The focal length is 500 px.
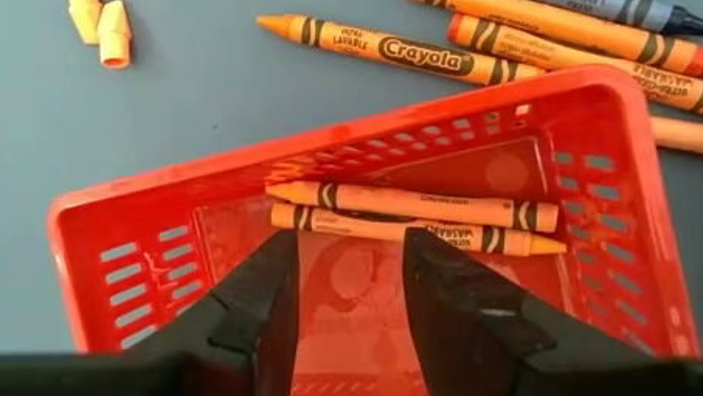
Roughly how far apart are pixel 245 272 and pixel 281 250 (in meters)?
0.011

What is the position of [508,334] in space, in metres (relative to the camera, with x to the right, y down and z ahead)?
(0.020, 0.017, 0.067)

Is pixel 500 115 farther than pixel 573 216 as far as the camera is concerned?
No

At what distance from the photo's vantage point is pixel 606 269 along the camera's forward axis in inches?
5.15

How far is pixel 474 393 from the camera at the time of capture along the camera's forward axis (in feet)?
0.260

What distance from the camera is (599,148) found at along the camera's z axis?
0.116 meters

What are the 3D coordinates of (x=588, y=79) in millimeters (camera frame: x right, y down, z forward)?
(44, -22, 97)

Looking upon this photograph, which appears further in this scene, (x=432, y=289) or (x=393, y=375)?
(x=393, y=375)

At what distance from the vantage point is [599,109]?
0.360 feet

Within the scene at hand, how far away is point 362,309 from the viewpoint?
179 millimetres

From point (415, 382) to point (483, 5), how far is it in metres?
0.124

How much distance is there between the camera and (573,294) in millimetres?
158

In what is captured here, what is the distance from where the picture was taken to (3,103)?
0.204 metres

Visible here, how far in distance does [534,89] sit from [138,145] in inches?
5.90

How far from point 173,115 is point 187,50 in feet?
0.082

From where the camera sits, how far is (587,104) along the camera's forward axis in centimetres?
11.2

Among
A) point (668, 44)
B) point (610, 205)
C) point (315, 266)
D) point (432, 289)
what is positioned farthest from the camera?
point (315, 266)

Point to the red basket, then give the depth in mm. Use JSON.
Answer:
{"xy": [348, 325], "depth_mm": 182}
